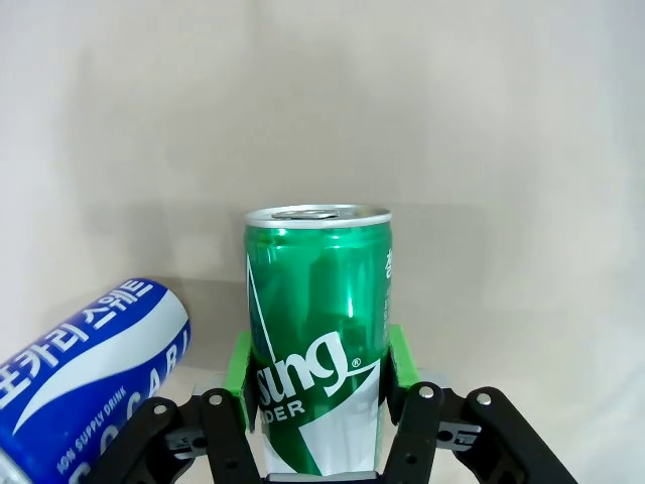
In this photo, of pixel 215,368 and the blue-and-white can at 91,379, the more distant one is pixel 215,368.
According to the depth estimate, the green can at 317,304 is 11 cm from the camera.
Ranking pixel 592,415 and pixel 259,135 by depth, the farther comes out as pixel 592,415.
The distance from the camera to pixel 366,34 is 15 cm.
